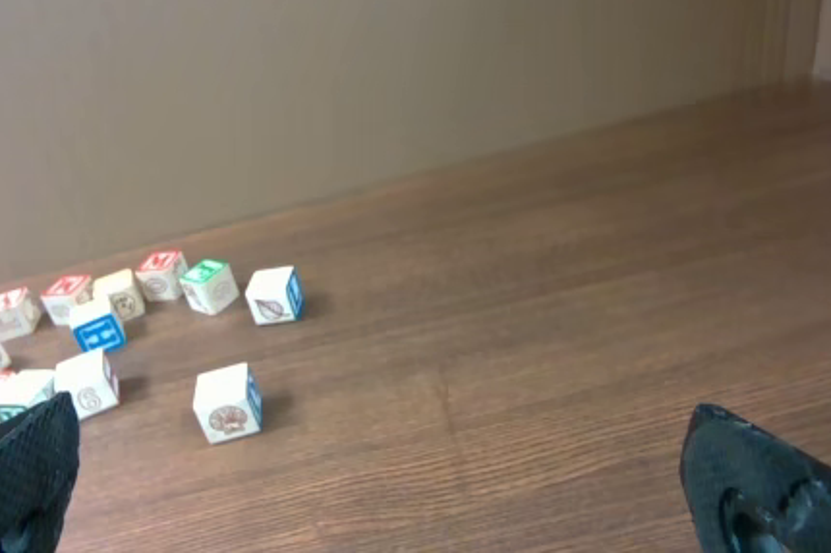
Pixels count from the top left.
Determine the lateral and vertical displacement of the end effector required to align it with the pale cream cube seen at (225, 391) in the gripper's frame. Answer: Left by 8.9 cm / down by 17.2 cm.
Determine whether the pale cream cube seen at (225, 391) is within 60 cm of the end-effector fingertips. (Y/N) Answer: Y.
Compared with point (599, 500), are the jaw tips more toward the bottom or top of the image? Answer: Top.
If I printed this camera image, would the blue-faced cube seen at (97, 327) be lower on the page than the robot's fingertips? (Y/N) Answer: N.
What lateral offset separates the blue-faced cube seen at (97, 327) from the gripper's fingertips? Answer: Left by 21.1 cm.
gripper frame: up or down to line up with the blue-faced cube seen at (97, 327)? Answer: Down.
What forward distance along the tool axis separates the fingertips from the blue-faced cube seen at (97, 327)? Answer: Roughly 30.9 cm.
